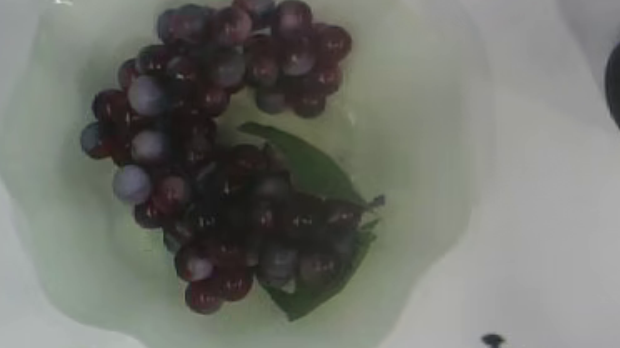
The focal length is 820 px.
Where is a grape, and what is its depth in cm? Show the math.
Position in the image: (147, 95)
Endpoints: (132, 83), (162, 113)
Size in pixels = sqrt((162 - 132)^2 + (113 - 83)^2) = 42 px
Physical size ≈ 1.8 cm
Distance from the camera = focal length * physical size / size in pixels = 820 * 1.8 / 42 = 35.1 cm
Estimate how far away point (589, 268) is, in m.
0.44
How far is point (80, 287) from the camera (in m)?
0.37
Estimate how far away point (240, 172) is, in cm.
37.6
